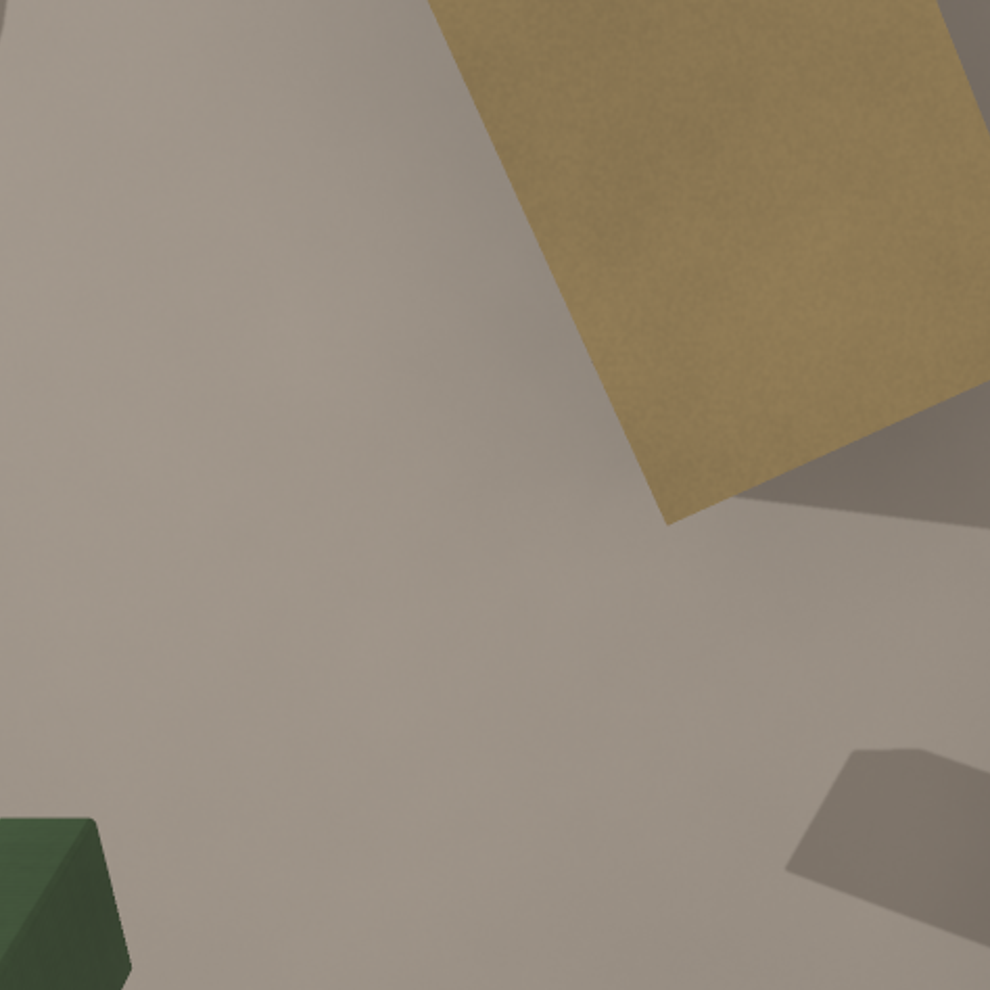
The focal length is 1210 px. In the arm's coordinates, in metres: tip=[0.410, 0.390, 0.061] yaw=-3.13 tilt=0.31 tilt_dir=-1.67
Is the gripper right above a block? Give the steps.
Block: at (759, 218)
Going straight down, the gripper lands at: (626, 712)
Offset right in the picture ≈ 0.015 m
Offset up in the picture ≈ 0.071 m
Picture right, in the arm's axes = (cos(yaw), sin(yaw)) = (cos(-3.13), sin(-3.13)) = (-1.000, -0.012)
Picture up, in the arm's axes = (-sin(yaw), cos(yaw)) = (0.012, -1.000)
Move = offset right × picture right + offset up × picture up = 0.015 × (-1.000, -0.012) + 0.071 × (0.012, -1.000) = (-0.014, -0.071) m
Target = tip + move = (0.410, 0.390) + (-0.014, -0.071) = (0.396, 0.319) m
Distance to move = √((-0.014)² + (-0.071)²) = 0.072 m
Lined up (within 0.02 m)? 0.072 ≥ 0.02, so no
